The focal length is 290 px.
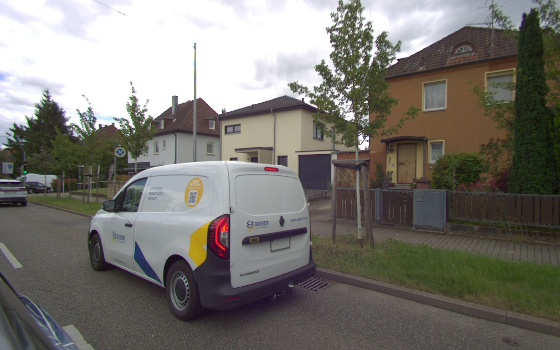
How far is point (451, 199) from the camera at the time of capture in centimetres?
743

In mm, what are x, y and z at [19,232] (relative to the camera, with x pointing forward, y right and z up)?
(8713, -7682, -1702)

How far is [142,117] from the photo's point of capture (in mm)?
13342

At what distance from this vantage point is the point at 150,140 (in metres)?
13.5

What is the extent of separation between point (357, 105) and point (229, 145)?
2063 centimetres

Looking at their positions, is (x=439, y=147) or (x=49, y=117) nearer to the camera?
(x=439, y=147)

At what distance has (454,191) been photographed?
7.99 metres

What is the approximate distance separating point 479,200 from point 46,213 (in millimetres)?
18418

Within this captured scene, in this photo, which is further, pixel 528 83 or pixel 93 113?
pixel 93 113

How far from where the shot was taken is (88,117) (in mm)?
17103

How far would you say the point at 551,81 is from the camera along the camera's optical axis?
661cm

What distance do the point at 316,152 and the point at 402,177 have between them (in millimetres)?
5803

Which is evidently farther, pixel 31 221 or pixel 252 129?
pixel 252 129

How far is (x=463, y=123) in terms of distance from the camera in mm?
14253

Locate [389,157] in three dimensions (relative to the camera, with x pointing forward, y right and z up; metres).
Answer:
(16.34, 6.39, 0.91)

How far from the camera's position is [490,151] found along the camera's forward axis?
37.1 feet

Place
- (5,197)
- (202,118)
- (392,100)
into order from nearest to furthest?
(392,100) < (5,197) < (202,118)

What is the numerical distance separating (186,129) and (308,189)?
30.9 metres

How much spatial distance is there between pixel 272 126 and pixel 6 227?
661 inches

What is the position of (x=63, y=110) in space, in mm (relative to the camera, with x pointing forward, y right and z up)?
(46997, -34230, 9932)

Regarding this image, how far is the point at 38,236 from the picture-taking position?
26.4ft

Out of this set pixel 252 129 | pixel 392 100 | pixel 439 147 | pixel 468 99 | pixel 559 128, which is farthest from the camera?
pixel 252 129

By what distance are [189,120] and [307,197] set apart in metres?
32.6
